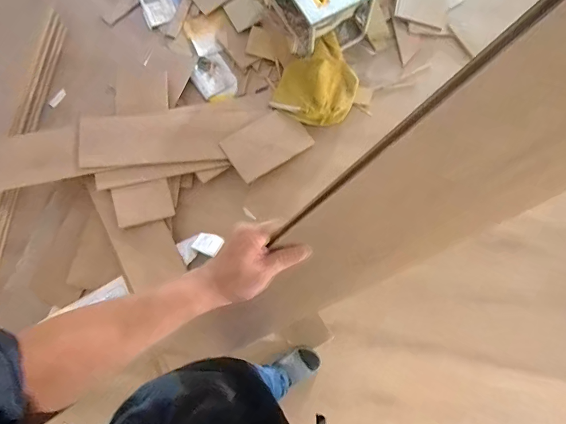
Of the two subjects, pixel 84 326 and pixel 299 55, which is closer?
pixel 84 326

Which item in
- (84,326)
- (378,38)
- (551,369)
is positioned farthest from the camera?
(378,38)

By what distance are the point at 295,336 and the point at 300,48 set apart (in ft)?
4.046

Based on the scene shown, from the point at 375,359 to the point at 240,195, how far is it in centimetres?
81.4

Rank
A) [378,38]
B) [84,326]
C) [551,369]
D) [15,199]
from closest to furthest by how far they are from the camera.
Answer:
[84,326] < [551,369] < [15,199] < [378,38]

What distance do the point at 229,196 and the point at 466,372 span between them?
109.5 centimetres

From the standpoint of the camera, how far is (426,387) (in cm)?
137.7

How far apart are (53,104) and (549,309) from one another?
219.8 centimetres

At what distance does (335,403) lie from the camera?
1.380 metres

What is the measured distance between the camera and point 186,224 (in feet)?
4.936

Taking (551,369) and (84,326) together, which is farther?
(551,369)

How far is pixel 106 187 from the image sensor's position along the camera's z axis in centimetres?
144.4

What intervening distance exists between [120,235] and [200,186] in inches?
14.09

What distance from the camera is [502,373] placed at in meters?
1.334

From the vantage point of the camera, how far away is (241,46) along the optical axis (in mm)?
1735

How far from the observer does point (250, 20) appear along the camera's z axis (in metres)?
1.750

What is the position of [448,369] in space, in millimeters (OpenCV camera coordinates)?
(603, 575, 1374)

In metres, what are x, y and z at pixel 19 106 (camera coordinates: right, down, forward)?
(-1.116, -0.445, 1.597)

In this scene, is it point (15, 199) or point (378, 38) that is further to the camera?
point (378, 38)

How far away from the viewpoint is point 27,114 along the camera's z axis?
1643 millimetres

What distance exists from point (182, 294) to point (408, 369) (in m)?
1.237

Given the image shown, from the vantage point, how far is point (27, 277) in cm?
161.7

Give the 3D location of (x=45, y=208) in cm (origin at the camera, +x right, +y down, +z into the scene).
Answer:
(-99.3, -1.6, 157.6)
